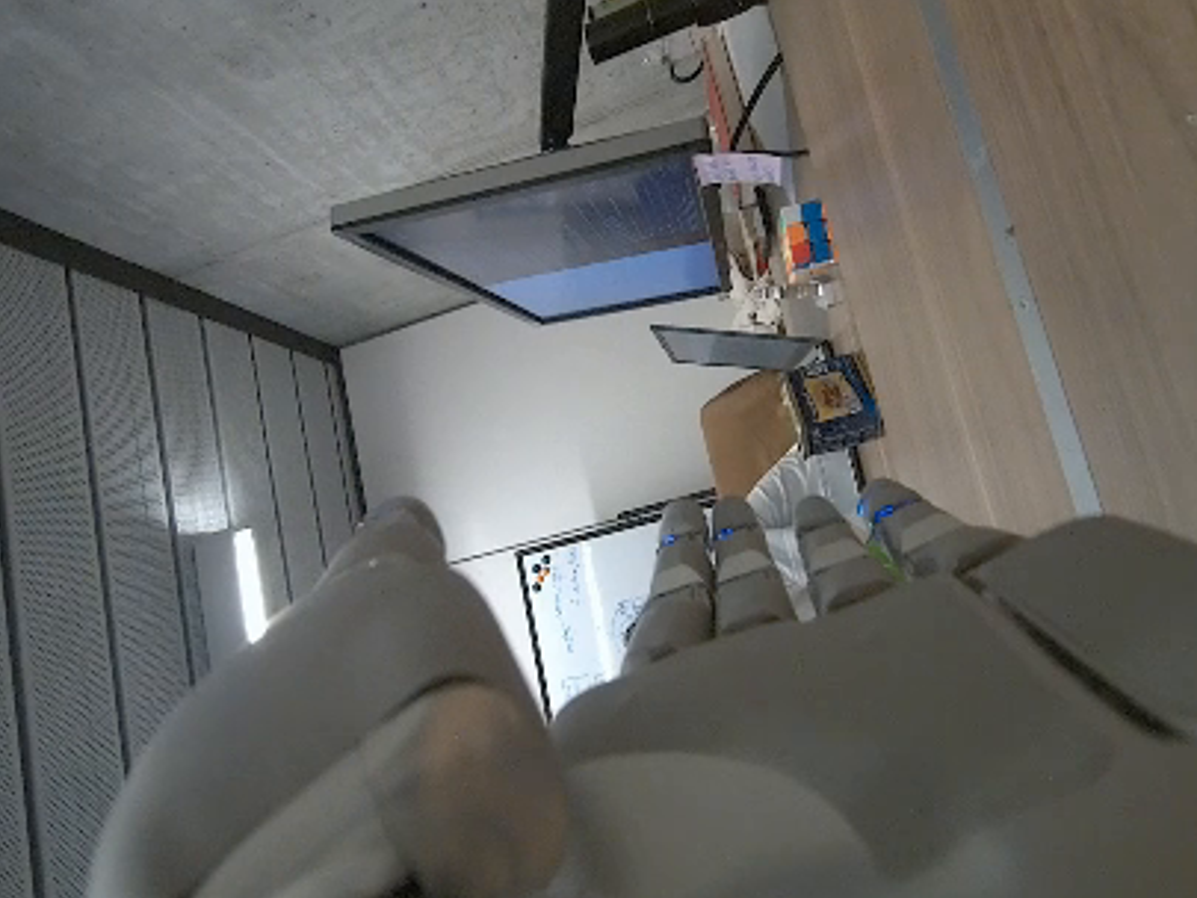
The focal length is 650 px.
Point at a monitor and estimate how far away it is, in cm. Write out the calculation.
Pixel: (542, 231)
Edge pixels: (416, 267), (716, 203)
Span in the image = √((716 - 416)² + (267 - 203)²) = 307 px
Real span ≈ 35.7 cm
Depth = focal length · real span / span in the image = 650 · 35.7 / 307 = 75.6 cm
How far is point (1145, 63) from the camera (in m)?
0.16
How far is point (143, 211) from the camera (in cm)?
157.6
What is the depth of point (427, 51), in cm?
133.7
